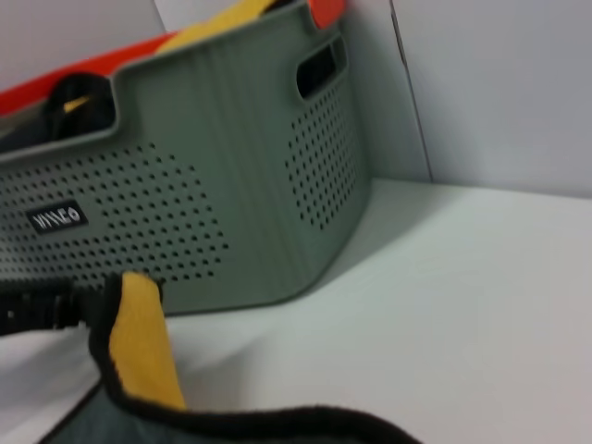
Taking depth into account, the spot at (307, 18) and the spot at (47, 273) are 29.2 centimetres apart.
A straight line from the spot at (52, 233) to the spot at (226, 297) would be 14.3 centimetres long.
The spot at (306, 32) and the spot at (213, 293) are 21.0 centimetres apart.
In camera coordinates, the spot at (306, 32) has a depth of 40.8 centimetres.
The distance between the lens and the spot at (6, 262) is 47.0 centimetres.
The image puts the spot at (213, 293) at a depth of 44.2 centimetres.
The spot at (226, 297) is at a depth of 44.2 centimetres.
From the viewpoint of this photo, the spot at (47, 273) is 46.7 centimetres away.
